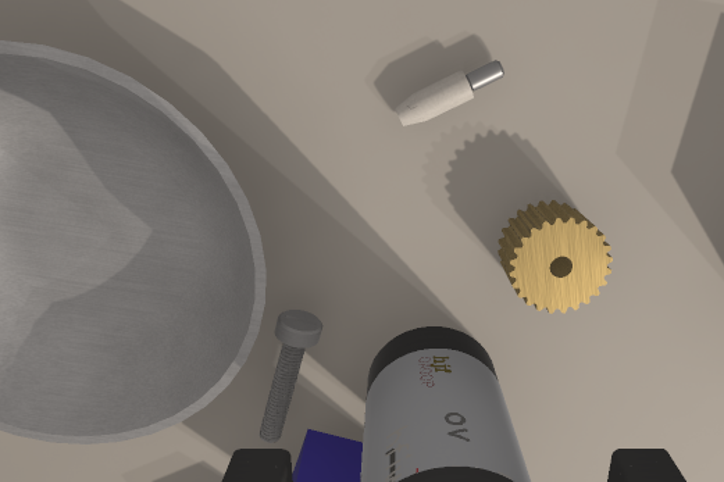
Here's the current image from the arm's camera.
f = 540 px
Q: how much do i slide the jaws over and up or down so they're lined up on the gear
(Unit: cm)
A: right 3.4 and up 2.1
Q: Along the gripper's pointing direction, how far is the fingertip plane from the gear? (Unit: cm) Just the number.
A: 6.8
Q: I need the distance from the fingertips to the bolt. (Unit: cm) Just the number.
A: 8.4
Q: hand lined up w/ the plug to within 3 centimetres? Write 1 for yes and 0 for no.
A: 0
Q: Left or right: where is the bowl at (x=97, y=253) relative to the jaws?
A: left
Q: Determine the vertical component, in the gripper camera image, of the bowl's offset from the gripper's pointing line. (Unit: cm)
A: up 1.4
